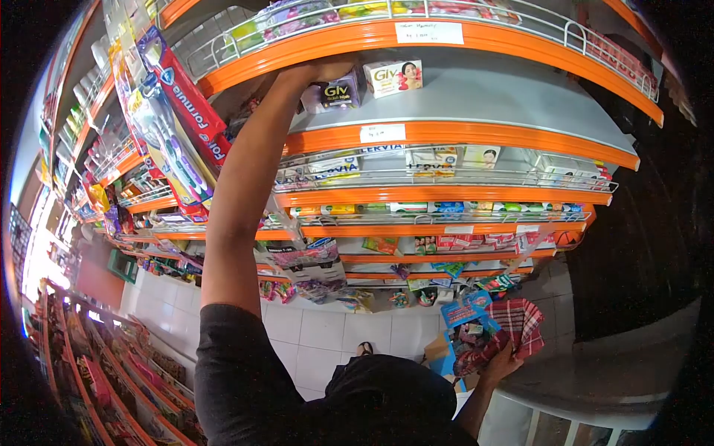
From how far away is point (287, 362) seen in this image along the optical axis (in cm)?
126.0

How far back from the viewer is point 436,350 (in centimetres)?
92.4

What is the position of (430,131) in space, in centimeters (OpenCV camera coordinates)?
(10.2, -13.8, 30.3)

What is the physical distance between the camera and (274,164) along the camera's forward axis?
277mm

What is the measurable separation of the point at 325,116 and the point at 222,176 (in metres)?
0.19

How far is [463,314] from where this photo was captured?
0.95 m

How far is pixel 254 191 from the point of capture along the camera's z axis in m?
0.25

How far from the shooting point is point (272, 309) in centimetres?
140.4

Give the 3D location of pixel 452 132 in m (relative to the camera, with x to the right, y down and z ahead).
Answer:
(0.135, -0.138, 0.297)

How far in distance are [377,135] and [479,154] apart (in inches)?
8.78

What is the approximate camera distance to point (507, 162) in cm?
42.1

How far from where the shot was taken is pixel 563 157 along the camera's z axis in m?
0.32

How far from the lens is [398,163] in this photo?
1.503 ft

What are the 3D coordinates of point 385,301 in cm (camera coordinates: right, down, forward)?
(14.5, 44.4, 129.4)
